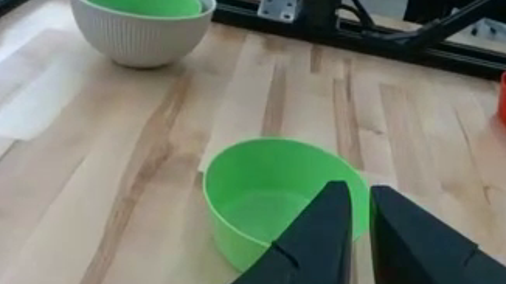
How far must the fingertips go to be at the pale grey-white bowl located at (x=140, y=41)? (Unit: m) 0.427 metres.
Side offset from my fingertips to the bright green bowl located at (x=267, y=174)? (Unit: m) 0.048 metres left, roughly.
Along the direction of approach, how far does the bright green bowl located at (x=267, y=174) lie ahead of the tips? (Unit: m) That'd be 0.264 metres.
